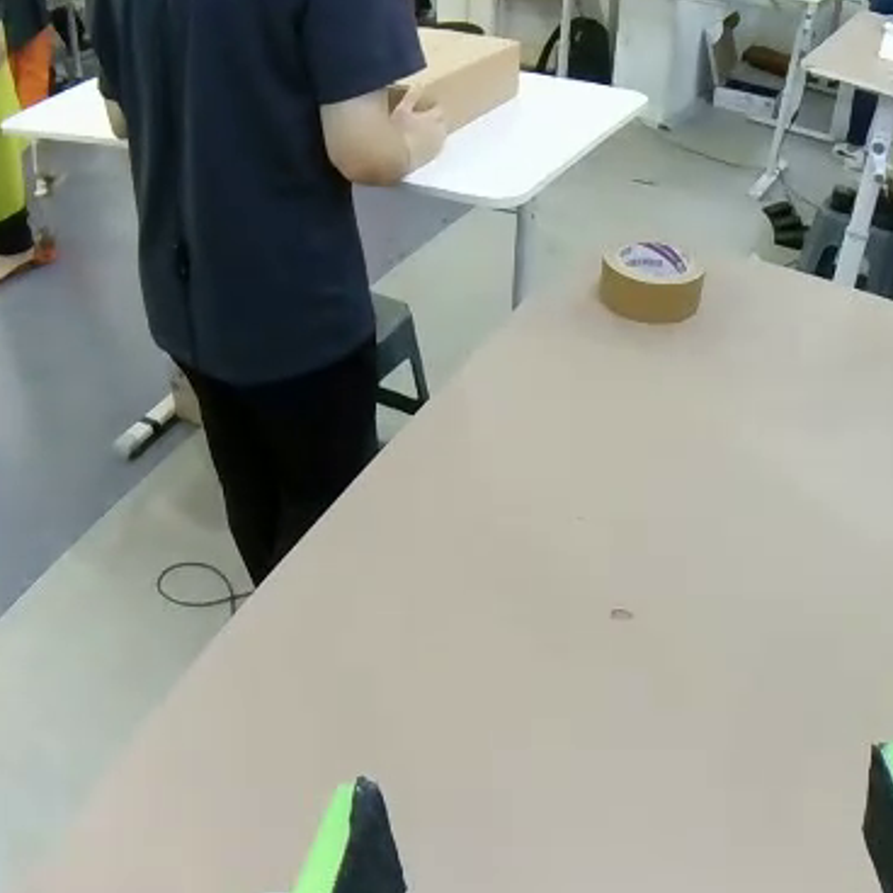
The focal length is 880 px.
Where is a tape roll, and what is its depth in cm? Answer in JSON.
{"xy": [649, 282], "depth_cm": 85.9}
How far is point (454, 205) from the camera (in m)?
3.021
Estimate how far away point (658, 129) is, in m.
3.836
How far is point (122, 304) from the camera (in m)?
2.448
